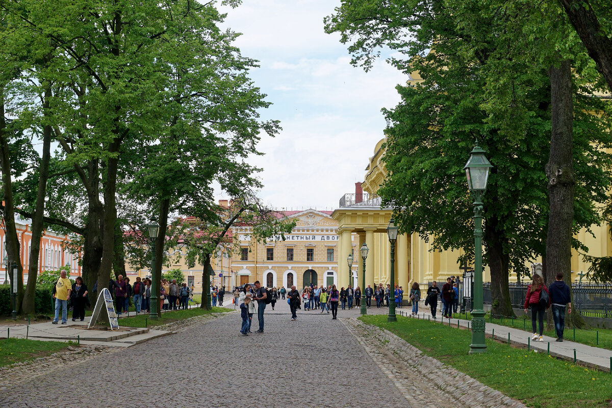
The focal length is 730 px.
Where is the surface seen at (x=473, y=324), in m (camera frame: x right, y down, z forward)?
(3.18, 2.29, 13.85)

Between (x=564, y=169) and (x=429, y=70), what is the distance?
8287 millimetres

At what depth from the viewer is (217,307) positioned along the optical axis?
171 ft

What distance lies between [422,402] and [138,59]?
14.8 m

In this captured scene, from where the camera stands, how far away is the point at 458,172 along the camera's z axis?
23.8 meters

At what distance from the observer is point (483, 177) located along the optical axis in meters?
14.8

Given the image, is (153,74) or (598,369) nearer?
(598,369)

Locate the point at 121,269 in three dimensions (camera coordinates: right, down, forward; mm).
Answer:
(-9948, 3522, 39375)

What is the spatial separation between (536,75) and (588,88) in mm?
5201

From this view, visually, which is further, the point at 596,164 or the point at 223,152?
the point at 223,152

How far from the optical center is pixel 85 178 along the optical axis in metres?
26.2

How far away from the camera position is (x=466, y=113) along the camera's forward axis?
2419cm

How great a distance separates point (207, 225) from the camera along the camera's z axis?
4181 centimetres

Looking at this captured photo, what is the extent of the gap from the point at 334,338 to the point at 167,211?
12247 millimetres

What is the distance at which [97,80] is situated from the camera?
21.8m

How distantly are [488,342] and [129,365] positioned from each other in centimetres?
744

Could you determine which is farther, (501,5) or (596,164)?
(596,164)

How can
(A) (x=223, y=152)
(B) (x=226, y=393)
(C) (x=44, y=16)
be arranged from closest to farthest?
(B) (x=226, y=393)
(C) (x=44, y=16)
(A) (x=223, y=152)

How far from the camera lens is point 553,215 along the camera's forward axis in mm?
18953

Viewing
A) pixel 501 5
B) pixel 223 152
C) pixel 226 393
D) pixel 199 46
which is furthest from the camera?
pixel 223 152

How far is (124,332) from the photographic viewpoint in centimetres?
2034

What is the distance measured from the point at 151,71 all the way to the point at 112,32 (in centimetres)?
194

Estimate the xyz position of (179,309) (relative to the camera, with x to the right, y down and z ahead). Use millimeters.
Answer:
(-7081, 5951, 40938)
